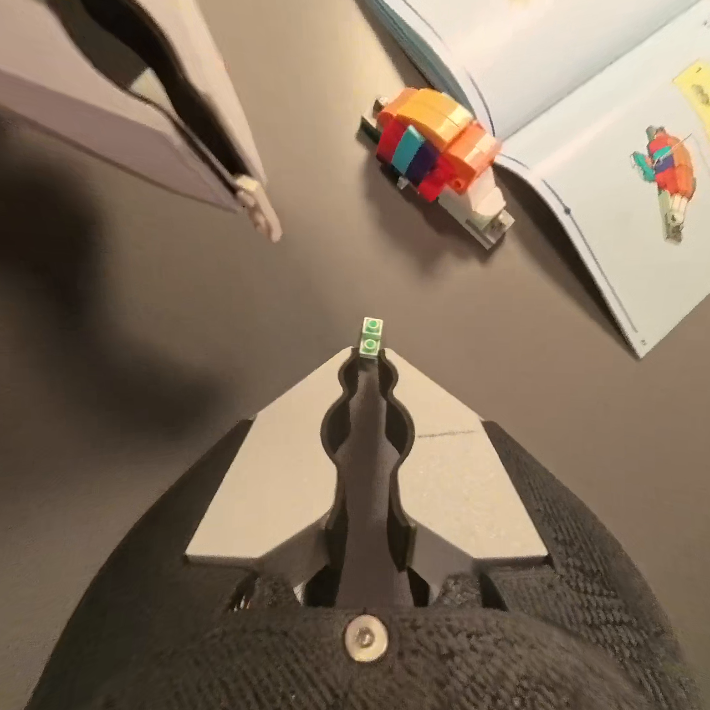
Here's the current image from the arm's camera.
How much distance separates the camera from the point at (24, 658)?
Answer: It's about 0.124 meters away.
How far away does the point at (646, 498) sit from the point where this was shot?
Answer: 0.162 meters, roughly.
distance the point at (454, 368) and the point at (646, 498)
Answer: About 0.112 meters apart.
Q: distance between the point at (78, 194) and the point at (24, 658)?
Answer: The distance is about 0.170 meters.
